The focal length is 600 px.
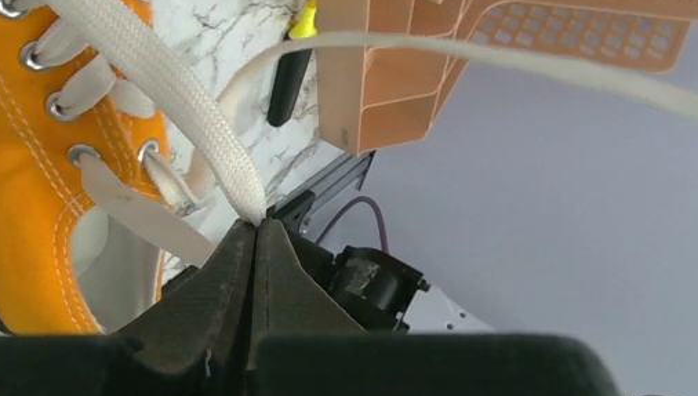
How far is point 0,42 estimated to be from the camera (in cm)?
13.5

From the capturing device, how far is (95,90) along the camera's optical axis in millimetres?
154

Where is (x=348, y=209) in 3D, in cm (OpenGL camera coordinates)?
(-0.3, -1.5, -87.0)

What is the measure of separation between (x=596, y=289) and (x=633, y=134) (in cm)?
20.7

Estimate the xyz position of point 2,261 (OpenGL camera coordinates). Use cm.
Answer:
(-10.8, -2.0, -17.7)

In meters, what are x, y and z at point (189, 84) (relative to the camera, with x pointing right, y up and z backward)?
(-0.035, 0.025, -0.128)

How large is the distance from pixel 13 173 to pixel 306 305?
0.374ft

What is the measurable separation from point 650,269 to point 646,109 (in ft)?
0.66

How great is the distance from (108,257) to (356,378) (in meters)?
0.20

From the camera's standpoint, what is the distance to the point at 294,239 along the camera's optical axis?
0.56 meters

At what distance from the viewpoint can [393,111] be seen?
577 mm

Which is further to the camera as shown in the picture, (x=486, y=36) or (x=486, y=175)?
(x=486, y=175)

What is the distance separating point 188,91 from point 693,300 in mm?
796

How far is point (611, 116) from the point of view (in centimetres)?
72.9

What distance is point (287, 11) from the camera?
0.38 m

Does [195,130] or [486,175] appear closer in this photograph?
[195,130]

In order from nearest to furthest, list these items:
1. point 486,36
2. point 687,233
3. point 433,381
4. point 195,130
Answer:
point 433,381 < point 195,130 < point 486,36 < point 687,233

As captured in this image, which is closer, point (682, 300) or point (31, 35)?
point (31, 35)

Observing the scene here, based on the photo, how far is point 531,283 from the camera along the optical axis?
83.5cm

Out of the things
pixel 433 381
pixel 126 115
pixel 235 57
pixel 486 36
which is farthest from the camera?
pixel 486 36

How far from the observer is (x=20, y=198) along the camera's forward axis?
0.543 ft

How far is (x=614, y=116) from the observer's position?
727 millimetres

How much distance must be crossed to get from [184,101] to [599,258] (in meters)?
0.76
